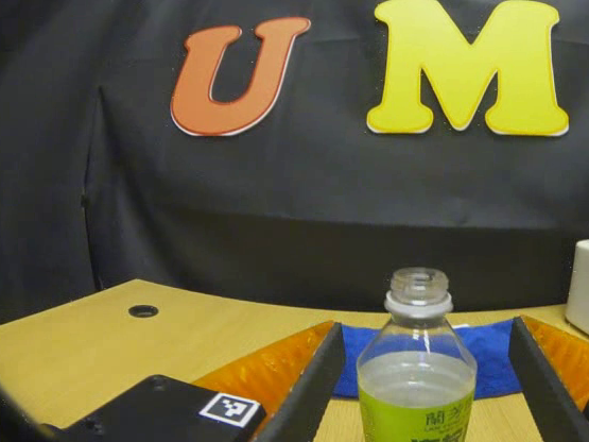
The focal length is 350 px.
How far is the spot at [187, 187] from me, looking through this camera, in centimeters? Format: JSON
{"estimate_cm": 56.0}
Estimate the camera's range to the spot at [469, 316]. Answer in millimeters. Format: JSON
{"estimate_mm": 431}
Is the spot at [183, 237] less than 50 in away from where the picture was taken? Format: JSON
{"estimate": true}
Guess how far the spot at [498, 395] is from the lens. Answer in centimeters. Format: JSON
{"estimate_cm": 24.2}
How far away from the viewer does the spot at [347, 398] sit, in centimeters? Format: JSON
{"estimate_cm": 28.2}
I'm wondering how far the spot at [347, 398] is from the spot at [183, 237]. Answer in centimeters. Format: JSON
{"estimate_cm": 40.8}
